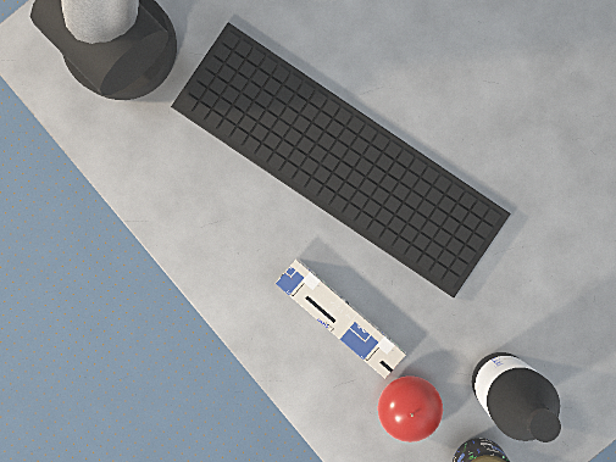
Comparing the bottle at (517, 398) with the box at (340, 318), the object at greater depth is the box.
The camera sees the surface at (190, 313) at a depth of 211.5 centimetres.
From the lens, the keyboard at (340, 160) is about 119.5 centimetres away.
